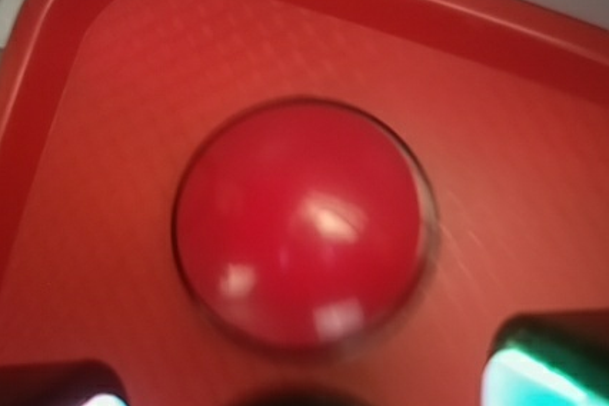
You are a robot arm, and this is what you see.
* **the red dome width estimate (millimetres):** 77
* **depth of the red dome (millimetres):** 138
